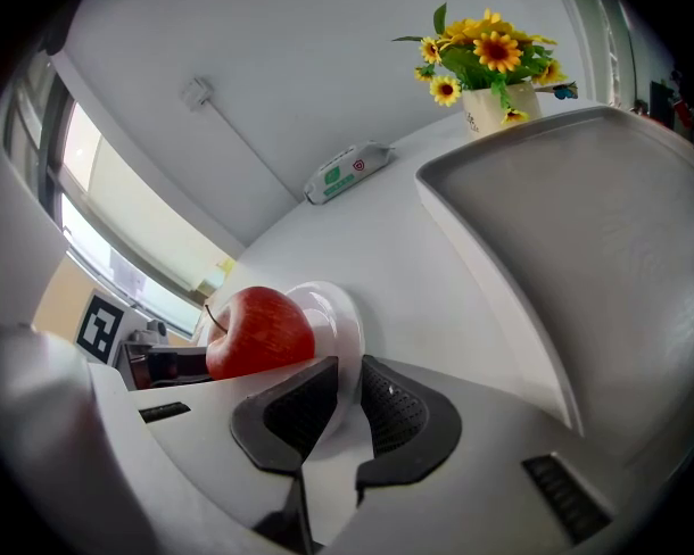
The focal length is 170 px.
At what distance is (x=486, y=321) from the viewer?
0.08 m

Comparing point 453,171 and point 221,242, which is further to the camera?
point 221,242

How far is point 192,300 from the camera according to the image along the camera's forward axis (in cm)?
112.7

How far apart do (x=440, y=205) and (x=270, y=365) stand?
16.3 centimetres

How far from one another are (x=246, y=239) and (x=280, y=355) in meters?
0.65

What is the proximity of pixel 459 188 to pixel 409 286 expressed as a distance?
9.9cm

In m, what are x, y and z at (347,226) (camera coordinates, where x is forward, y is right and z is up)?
(0.238, 0.001, 0.072)

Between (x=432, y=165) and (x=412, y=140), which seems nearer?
(x=432, y=165)

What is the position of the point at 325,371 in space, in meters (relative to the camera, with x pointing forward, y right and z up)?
(0.089, -0.012, -0.053)

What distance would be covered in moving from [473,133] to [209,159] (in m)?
0.69

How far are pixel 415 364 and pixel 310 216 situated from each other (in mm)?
339

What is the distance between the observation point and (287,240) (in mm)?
359

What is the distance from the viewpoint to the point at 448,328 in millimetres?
95

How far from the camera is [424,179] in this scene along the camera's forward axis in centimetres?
14.4

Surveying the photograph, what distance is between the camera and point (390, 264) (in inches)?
6.06

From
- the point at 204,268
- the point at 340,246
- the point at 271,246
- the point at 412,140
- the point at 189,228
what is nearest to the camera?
the point at 340,246

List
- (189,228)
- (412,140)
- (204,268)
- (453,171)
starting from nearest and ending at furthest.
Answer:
(453,171) < (412,140) < (189,228) < (204,268)

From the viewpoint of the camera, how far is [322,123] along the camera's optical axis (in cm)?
40.1

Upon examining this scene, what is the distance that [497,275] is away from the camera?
0.07 meters

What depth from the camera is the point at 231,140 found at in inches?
14.95

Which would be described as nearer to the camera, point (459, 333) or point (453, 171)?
point (459, 333)

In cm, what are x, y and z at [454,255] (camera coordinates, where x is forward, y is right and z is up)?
(11.9, 8.2, 1.7)
